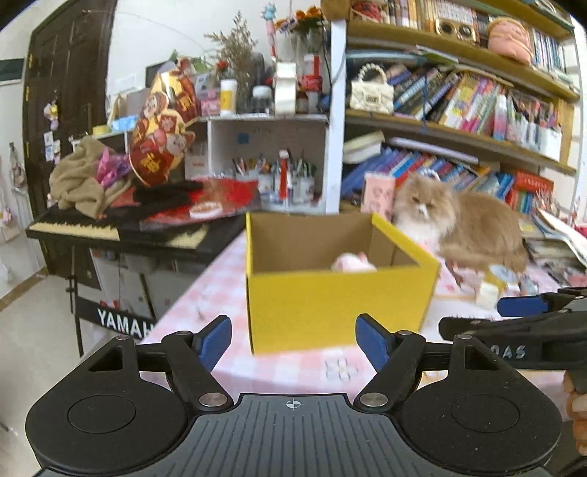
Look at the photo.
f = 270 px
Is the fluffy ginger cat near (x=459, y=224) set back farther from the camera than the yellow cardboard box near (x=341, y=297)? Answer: Yes
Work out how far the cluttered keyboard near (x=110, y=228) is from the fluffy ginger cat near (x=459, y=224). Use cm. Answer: 95 cm
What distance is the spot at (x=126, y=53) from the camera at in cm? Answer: 91 cm
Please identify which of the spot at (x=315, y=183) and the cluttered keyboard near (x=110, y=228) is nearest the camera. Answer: The cluttered keyboard near (x=110, y=228)
